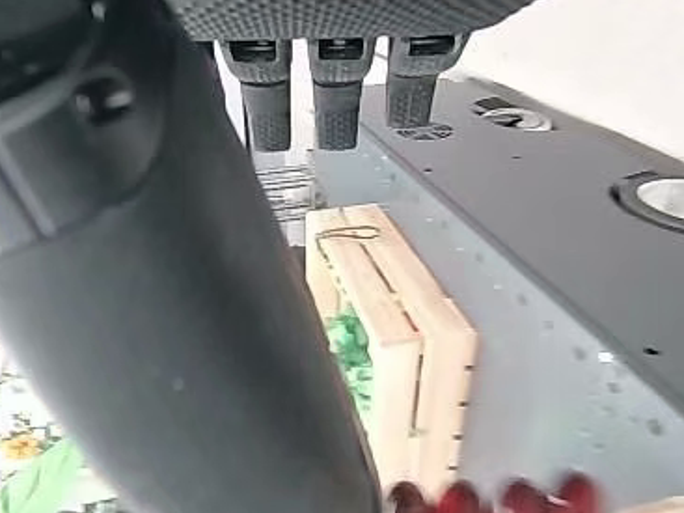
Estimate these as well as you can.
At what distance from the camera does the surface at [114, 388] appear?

About 5.7 centimeters.

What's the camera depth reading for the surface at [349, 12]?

About 7.2 centimeters.

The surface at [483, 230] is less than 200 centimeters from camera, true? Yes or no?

Yes.

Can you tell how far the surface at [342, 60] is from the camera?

About 14.1 centimeters.

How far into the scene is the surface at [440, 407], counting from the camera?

About 81.2 centimeters.

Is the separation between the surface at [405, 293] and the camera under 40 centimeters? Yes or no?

No.

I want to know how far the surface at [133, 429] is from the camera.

About 6.1 centimeters.

